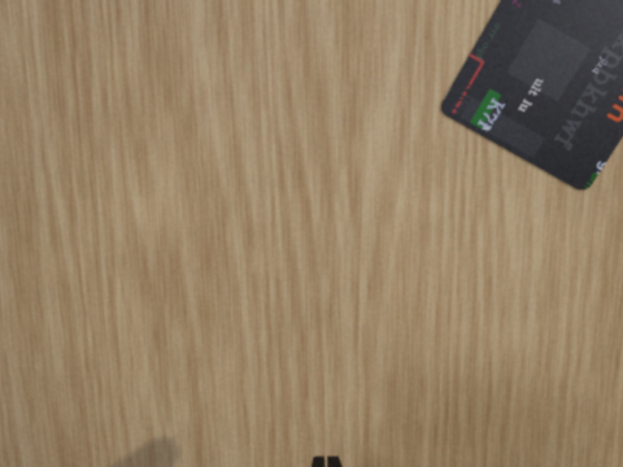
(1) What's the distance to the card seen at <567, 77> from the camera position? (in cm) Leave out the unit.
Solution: 17.5
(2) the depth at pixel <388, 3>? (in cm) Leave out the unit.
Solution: 17.2
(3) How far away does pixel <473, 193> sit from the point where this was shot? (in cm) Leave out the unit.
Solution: 18.3
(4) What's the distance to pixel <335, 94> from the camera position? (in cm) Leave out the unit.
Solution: 17.8
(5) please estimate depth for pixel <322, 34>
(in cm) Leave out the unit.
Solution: 17.4
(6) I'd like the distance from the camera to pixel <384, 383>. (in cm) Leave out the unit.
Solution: 19.5
